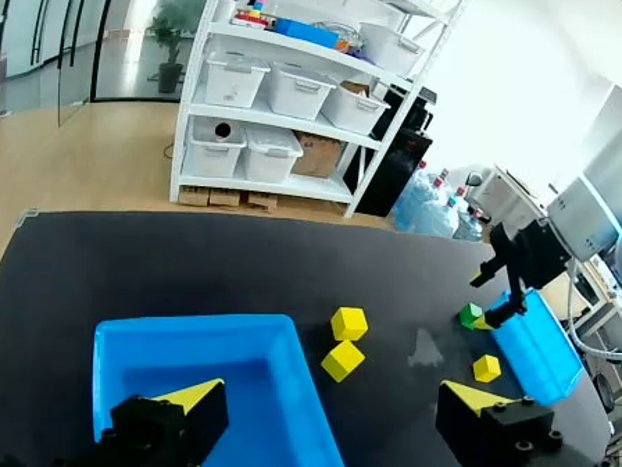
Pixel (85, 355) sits 8.2 inches from the camera.
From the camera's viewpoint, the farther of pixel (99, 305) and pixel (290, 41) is pixel (290, 41).
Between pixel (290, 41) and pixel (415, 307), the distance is 49.1 inches.
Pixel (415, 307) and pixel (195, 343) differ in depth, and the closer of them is pixel (195, 343).
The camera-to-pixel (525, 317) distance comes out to 19.4 inches.
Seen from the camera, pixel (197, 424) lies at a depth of 2.9 inches.
